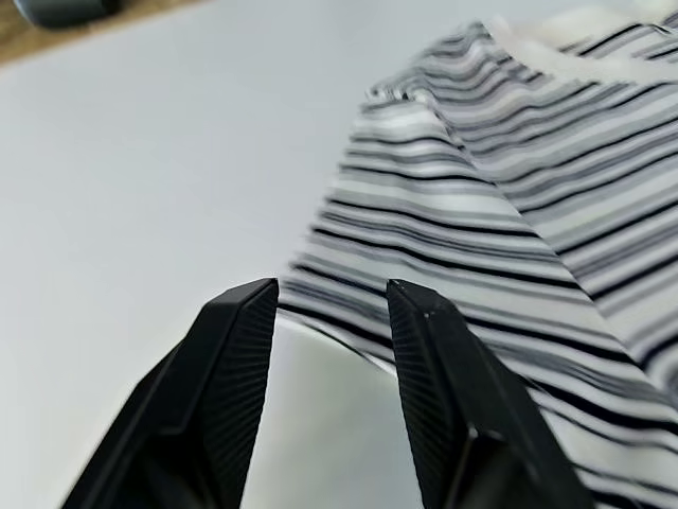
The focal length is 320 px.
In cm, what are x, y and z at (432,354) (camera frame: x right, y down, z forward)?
(1.7, 1.5, 6.0)

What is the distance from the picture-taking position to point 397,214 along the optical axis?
0.493 ft

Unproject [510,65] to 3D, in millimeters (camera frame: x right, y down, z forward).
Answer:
(105, -129, 200)

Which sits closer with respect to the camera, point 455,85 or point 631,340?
point 631,340

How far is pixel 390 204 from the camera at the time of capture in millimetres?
152

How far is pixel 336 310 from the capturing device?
0.12 metres

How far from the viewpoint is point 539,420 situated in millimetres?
55

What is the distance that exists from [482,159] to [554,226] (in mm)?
50

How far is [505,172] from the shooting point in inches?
6.45

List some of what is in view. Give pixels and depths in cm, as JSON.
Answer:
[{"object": "sleeve hem", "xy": [350, 308], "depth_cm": 12.5}]

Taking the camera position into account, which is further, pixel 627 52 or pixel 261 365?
pixel 627 52

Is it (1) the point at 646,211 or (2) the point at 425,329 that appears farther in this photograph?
(1) the point at 646,211

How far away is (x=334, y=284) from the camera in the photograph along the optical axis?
0.13 metres

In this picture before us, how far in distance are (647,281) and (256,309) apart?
148 mm

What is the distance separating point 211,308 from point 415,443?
0.173 ft

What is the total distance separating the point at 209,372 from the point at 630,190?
190 mm

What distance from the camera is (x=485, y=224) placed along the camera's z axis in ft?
0.47

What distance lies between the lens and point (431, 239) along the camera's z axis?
5.70 inches
